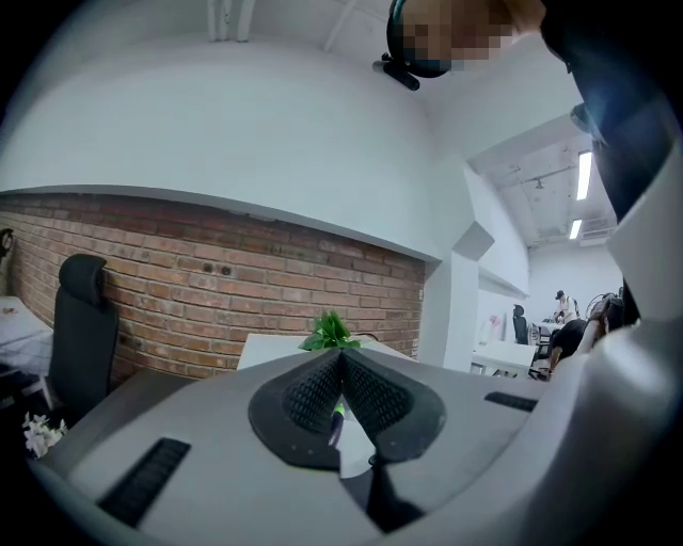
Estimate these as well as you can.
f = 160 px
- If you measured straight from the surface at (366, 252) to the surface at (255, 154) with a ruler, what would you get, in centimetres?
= 64.8
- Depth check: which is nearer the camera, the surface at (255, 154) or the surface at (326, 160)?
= surface at (255, 154)
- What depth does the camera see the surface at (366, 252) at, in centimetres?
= 80.4
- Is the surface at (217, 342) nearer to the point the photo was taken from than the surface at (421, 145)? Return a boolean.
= true
